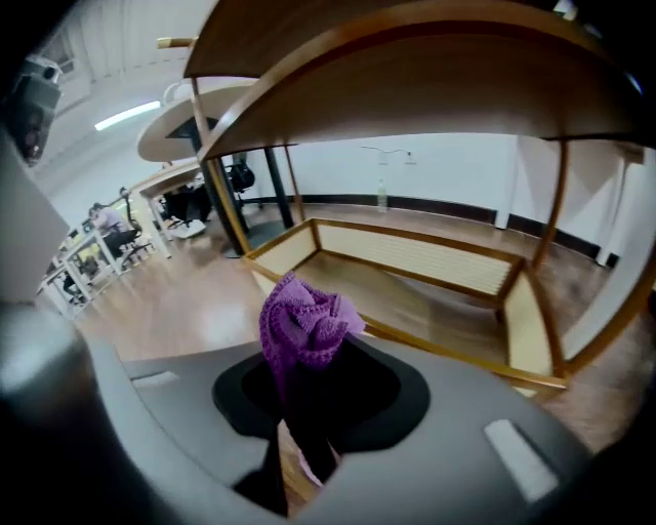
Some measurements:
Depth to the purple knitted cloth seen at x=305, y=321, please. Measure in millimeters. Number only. 86
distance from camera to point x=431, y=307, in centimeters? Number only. 32.7
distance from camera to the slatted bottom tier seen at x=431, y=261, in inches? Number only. 13.6
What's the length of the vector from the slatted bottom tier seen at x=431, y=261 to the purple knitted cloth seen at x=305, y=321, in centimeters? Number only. 37.5
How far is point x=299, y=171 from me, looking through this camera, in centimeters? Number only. 141.5
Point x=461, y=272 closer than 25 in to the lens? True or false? true
